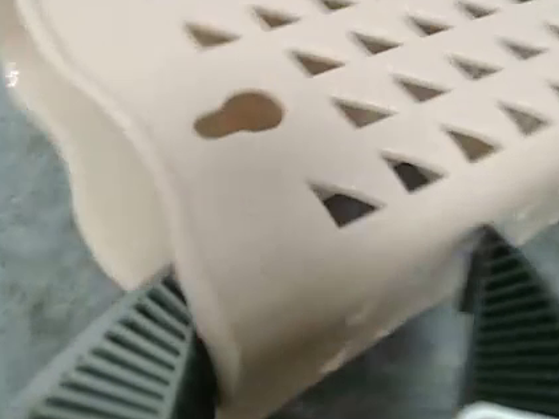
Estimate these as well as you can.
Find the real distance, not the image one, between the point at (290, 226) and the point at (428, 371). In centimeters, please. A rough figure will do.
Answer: About 8cm.
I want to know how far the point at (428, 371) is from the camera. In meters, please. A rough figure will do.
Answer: 0.17m from the camera.
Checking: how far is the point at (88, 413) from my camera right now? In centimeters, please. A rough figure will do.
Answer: That's 9cm.
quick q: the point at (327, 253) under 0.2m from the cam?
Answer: Yes
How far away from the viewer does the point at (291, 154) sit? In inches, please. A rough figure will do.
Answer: The point at (291, 154) sits about 5in away.
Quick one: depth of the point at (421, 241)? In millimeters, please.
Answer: Somewhere near 120mm.
